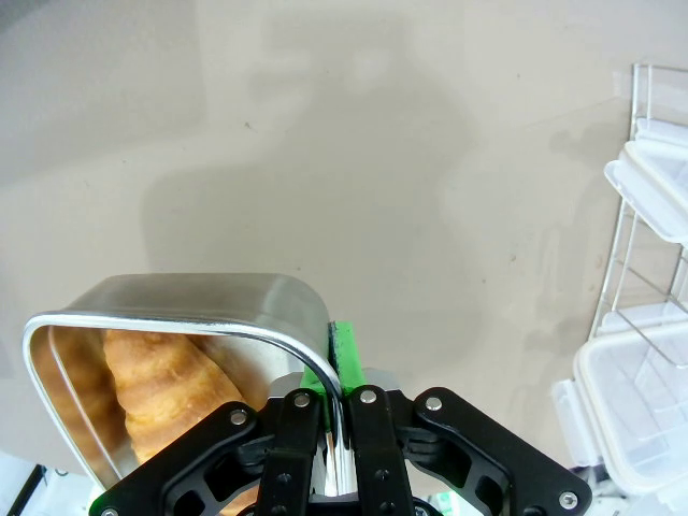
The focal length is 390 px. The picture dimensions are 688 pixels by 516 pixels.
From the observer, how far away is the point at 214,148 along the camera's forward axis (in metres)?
0.210

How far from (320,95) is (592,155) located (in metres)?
0.182

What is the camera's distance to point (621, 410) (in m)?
0.210

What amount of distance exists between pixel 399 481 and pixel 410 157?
18.1 centimetres

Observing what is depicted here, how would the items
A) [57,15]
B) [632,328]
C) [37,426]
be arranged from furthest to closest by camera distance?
[37,426]
[632,328]
[57,15]

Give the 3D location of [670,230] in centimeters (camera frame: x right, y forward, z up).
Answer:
(14.7, 13.5, 1.6)

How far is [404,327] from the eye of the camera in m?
0.259

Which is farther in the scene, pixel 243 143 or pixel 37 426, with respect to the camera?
pixel 37 426

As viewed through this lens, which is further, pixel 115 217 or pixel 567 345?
pixel 567 345

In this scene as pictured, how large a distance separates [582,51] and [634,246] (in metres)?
0.153

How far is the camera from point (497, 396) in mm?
289

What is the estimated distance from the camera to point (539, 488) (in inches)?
2.77

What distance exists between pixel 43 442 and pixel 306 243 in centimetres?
40.5

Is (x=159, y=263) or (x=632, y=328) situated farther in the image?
(x=632, y=328)

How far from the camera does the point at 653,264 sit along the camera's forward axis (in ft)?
0.830

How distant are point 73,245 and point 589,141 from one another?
1.200 feet

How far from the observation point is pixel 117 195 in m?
0.218

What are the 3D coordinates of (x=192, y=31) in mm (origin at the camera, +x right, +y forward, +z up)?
(-89, 183, 133)

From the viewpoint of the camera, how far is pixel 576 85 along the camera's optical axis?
0.666 feet

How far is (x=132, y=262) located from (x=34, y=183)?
0.338 feet

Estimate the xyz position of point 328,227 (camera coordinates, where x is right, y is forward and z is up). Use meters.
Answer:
(-0.012, 0.231, 0.023)

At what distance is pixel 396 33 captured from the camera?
191mm

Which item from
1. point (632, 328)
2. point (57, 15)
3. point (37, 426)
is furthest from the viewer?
point (37, 426)
